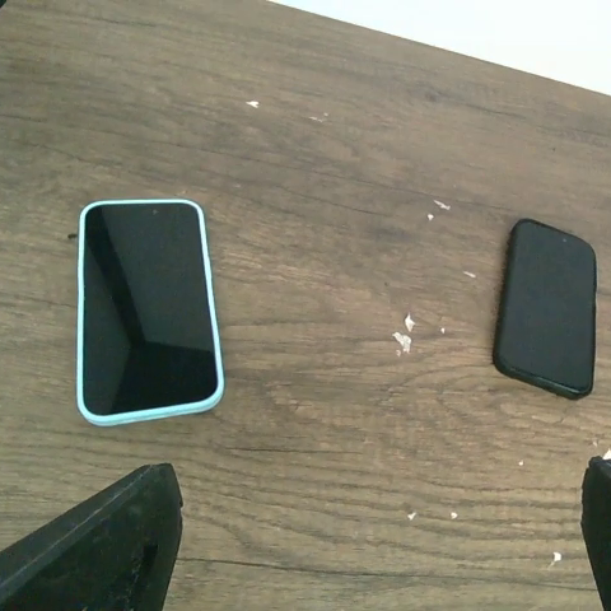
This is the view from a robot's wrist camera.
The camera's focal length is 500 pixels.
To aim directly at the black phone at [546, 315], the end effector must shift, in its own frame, down.
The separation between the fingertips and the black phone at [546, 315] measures 313 millimeters.
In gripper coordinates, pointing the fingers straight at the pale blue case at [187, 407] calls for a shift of 107 millimeters to the left and 95 millimeters down.
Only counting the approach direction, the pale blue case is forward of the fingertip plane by 157 millimeters.
